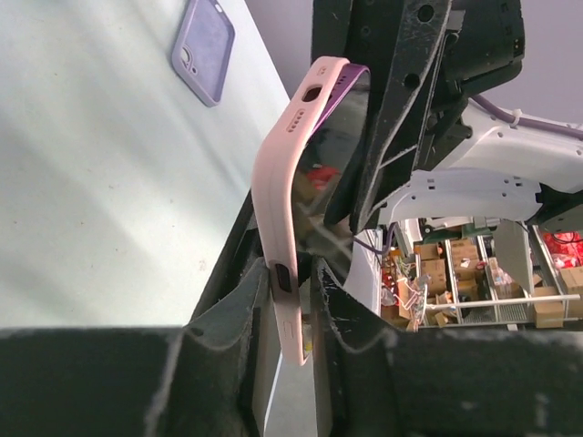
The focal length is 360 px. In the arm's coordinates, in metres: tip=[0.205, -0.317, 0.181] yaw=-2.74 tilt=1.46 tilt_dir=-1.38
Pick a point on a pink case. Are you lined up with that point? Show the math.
Pink case: pixel (284, 143)
Spot straight below the gripper: (45, 305)
Error right in the picture ≈ -0.046 m (measured parallel to the ground, though from here the point appears right of the landing spot)
Error up in the picture ≈ 0.023 m
Picture right, in the arm's axes = (cos(yaw), sin(yaw)) = (cos(-2.74), sin(-2.74)) = (-0.920, -0.391)
Picture up, in the arm's axes = (-sin(yaw), cos(yaw)) = (0.391, -0.920)
Move = error right × picture right + error up × picture up = -0.046 × (-0.920, -0.391) + 0.023 × (0.391, -0.920) = (0.051, -0.003) m
Goal = tip + move = (0.205, -0.317) + (0.051, -0.003) = (0.256, -0.320) m
Length of the move = √(0.051² + (-0.003)²) = 0.051 m
Lined up (within 0.02 m)? 0.051 ≥ 0.02, so no
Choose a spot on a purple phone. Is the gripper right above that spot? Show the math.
Purple phone: pixel (201, 54)
Spot straight below the gripper: (45, 305)
Error right in the picture ≈ 0.082 m
Error up in the picture ≈ 0.312 m
Picture right, in the arm's axes = (cos(yaw), sin(yaw)) = (cos(-2.74), sin(-2.74)) = (-0.920, -0.391)
Picture up, in the arm's axes = (-sin(yaw), cos(yaw)) = (0.391, -0.920)
Move = error right × picture right + error up × picture up = 0.082 × (-0.920, -0.391) + 0.312 × (0.391, -0.920) = (0.047, -0.319) m
Goal = tip + move = (0.205, -0.317) + (0.047, -0.319) = (0.252, -0.636) m
Length of the move = √(0.047² + (-0.319)²) = 0.322 m
Lined up (within 0.02 m)? 0.322 ≥ 0.02, so no
